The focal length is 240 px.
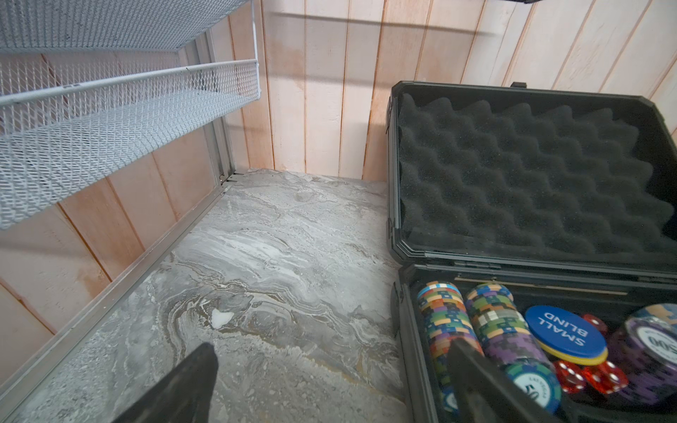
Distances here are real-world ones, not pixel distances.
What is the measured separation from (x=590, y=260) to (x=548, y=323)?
0.09 m

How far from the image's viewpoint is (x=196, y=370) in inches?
3.14

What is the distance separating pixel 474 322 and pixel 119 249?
38.8cm

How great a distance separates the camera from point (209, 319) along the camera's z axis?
0.22 m

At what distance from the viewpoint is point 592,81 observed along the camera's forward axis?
0.36m

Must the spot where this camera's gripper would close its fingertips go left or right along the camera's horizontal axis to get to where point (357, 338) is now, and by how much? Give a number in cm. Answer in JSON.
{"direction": "right", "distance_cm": 2.2}

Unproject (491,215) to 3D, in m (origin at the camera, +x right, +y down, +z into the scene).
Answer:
(0.174, -0.001, 0.259)

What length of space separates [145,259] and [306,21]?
1.218 feet

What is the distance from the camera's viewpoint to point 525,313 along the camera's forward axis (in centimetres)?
20.7

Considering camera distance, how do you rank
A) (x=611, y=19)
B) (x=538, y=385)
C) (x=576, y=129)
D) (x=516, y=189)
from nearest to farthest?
1. (x=538, y=385)
2. (x=516, y=189)
3. (x=576, y=129)
4. (x=611, y=19)

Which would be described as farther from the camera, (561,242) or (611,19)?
(611,19)

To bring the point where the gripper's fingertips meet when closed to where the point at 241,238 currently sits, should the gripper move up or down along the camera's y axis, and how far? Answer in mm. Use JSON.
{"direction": "up", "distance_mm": 24}

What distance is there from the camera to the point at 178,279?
256 mm

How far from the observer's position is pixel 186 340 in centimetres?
20.6

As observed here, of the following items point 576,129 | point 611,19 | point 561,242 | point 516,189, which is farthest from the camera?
point 611,19

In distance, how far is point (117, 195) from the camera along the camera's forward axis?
0.29m

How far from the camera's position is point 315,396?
0.586 feet

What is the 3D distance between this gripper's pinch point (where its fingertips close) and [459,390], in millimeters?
48

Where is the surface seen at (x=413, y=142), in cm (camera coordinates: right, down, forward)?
(9.9, -8.5, 28.9)

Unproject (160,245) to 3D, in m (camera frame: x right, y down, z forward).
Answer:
(-0.212, 0.033, 0.292)

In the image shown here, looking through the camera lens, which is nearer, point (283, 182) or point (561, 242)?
point (561, 242)

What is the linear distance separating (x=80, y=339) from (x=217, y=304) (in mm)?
109

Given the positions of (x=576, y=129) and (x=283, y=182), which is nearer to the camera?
(x=576, y=129)

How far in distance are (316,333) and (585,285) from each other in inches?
9.66

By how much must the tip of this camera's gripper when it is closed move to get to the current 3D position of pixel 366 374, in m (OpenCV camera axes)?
(0.027, 0.069, 0.096)

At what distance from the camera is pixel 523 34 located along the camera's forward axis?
33.3 cm

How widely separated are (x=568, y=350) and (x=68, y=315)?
1.451 ft
